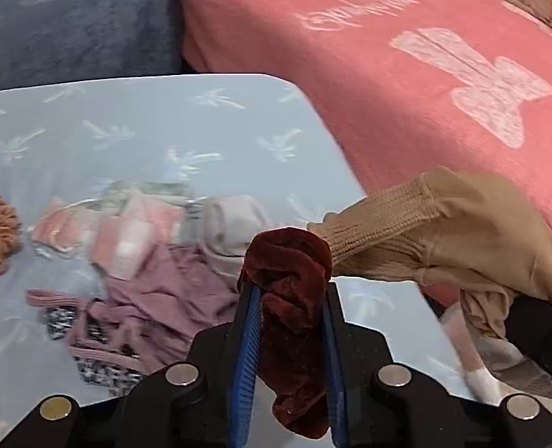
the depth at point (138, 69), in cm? Approx. 69.8 centimetres.
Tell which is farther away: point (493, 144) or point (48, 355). Point (493, 144).
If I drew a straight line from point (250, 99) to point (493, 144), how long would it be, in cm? Approx. 27.4 centimetres.
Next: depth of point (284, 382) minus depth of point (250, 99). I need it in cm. Approx. -31.8 centimetres.
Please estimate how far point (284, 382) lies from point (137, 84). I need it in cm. Approx. 38.7 centimetres.
